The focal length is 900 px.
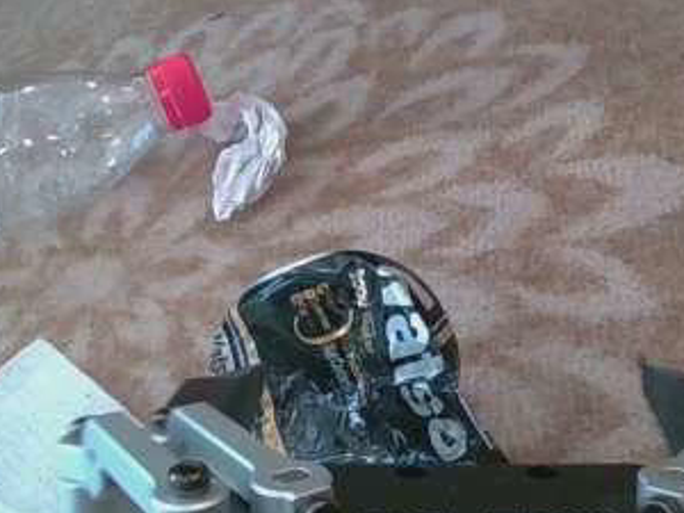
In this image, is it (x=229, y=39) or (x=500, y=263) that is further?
(x=229, y=39)

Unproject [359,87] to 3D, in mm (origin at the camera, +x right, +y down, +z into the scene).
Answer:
(8, -78, 409)

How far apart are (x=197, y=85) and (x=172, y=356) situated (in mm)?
130

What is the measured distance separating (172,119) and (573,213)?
0.181 meters

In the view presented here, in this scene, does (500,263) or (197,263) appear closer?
(500,263)

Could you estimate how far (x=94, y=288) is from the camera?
0.357 metres

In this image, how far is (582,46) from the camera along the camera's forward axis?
37.7 centimetres

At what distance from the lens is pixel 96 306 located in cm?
34.7

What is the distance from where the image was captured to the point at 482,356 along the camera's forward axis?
270 mm

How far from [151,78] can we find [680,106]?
0.219 m

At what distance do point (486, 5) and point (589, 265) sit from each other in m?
0.195

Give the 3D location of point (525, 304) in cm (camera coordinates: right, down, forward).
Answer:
(5.8, 1.5, 28.0)

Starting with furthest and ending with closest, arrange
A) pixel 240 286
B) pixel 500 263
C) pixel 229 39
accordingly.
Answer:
pixel 229 39 > pixel 240 286 > pixel 500 263

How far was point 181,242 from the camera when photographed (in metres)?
0.361

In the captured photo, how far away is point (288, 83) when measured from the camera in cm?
43.0

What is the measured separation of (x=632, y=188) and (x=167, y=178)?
0.665 feet

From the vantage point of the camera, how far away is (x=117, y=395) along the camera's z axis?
307 millimetres

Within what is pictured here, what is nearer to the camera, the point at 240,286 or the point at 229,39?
the point at 240,286

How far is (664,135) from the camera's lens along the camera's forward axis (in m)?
0.318

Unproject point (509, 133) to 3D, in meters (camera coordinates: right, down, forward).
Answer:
(0.067, -0.049, 0.348)

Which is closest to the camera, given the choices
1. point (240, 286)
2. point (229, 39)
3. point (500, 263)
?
point (500, 263)

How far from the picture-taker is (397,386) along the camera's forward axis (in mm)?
219

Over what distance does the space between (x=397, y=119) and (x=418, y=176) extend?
0.045 metres
